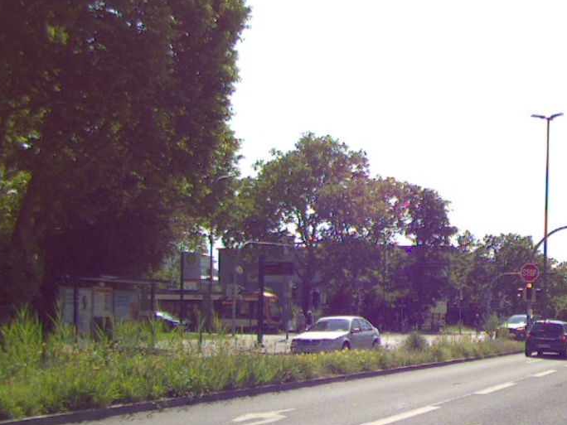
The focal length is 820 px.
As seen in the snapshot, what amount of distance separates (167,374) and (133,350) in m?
1.34

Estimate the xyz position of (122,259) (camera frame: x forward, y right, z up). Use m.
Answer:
(40.06, -7.45, -2.23)

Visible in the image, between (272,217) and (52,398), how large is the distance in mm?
70466

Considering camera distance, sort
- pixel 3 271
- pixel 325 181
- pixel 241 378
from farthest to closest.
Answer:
pixel 325 181, pixel 3 271, pixel 241 378

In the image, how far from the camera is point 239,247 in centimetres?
8085

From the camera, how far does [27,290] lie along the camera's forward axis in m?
35.3

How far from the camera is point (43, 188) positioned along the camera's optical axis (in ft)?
116

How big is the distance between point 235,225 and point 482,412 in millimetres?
67252

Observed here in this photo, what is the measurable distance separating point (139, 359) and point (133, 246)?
28146 millimetres

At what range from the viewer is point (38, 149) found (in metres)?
31.2

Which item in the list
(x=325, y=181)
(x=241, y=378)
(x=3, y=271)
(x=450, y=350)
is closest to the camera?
(x=241, y=378)

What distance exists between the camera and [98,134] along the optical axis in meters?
32.4

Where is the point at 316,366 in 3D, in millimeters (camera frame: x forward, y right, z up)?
(16524, 676, -3016)

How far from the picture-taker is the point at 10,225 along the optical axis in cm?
3430

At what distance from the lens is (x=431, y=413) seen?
36.6 feet

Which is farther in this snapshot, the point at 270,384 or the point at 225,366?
the point at 270,384

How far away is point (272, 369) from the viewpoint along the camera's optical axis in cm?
1461

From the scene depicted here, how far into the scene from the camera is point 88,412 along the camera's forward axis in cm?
1033

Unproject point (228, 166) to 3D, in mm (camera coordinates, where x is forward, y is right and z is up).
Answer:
(62816, -3901, 3134)

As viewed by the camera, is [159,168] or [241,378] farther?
[159,168]

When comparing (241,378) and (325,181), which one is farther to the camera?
(325,181)

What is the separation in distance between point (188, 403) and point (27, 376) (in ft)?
7.24

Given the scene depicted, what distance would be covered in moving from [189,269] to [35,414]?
21.1 metres
